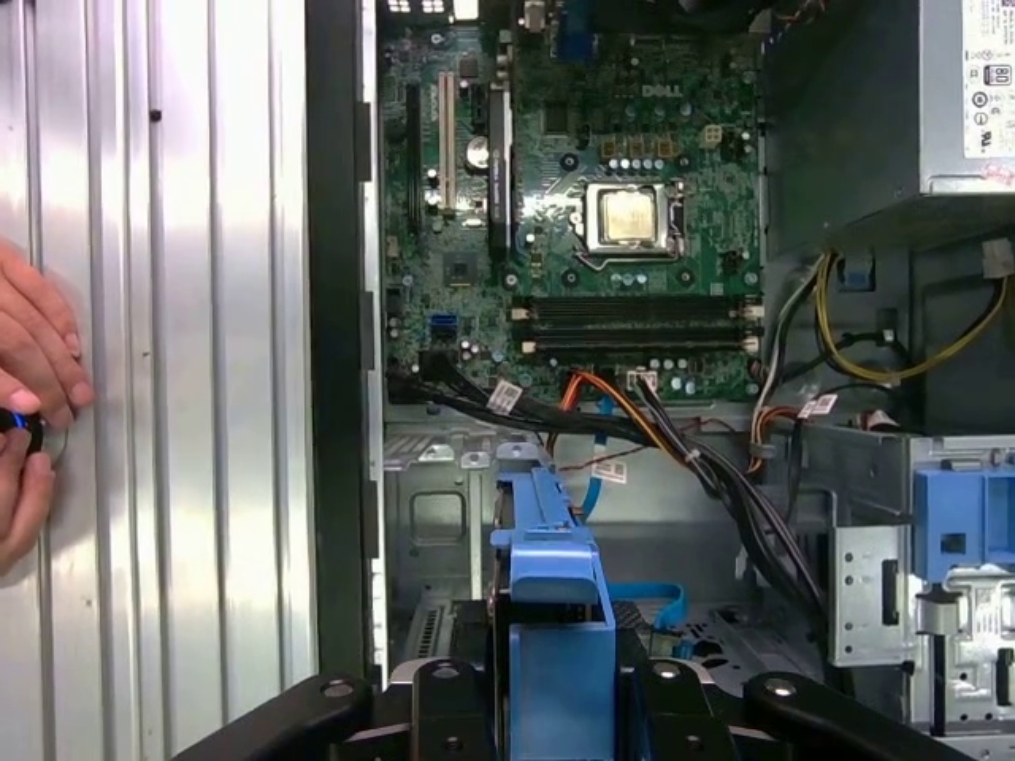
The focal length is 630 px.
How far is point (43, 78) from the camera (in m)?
0.42
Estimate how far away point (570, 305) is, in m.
0.40
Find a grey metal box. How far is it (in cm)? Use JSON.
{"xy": [873, 86], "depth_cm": 30.4}
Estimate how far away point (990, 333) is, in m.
0.35
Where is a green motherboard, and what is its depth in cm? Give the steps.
Pixel: (619, 270)
Opposite edges: (571, 61), (571, 367)
Size in pixels = 367 - 61 = 306 px
Actual size ~ 20.1 cm
Distance from the camera = focal length * actual size / size in pixels = 630 * 20.1 / 306 = 41.4 cm
